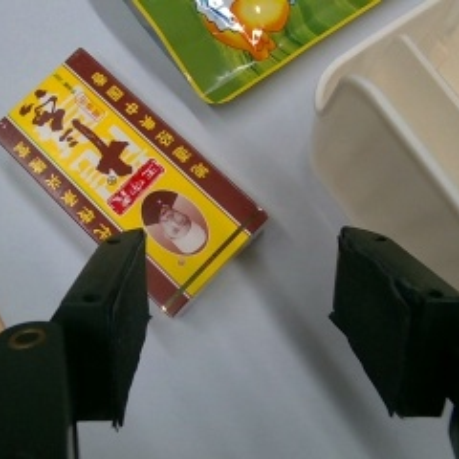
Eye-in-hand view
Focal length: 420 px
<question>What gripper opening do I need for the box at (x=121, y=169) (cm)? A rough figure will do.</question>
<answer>Just about 6 centimeters.</answer>
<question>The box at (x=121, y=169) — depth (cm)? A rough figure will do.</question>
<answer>Close to 18 centimeters.</answer>
